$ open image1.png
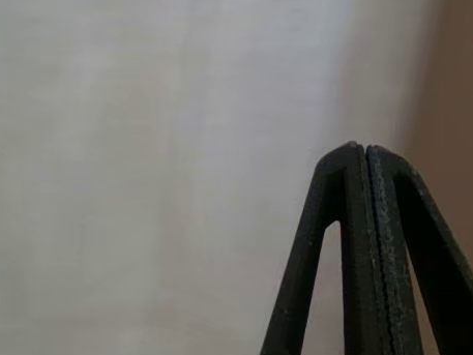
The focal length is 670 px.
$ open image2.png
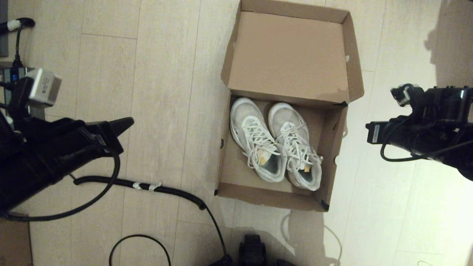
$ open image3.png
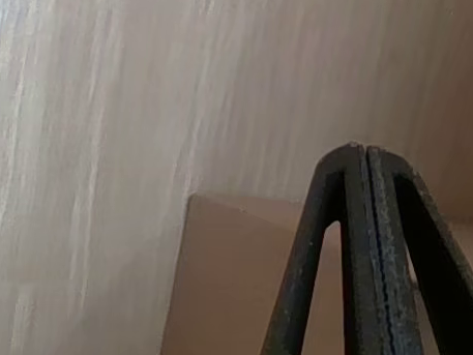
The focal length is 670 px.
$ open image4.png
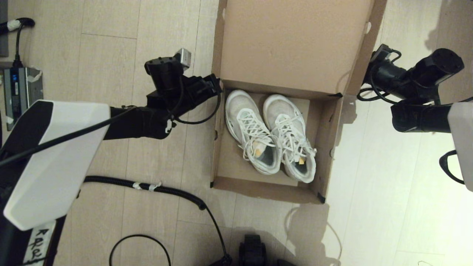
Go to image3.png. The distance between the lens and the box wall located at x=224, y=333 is 0.19 m.
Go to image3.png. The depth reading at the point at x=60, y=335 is 0.19 m.
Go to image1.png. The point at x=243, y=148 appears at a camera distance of 0.41 m.
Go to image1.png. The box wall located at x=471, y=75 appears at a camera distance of 0.36 m.
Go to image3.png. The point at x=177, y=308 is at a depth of 0.20 m.
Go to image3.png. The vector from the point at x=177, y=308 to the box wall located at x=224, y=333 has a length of 0.02 m.
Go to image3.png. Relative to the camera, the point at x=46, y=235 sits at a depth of 0.18 m.
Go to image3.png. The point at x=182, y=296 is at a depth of 0.20 m.
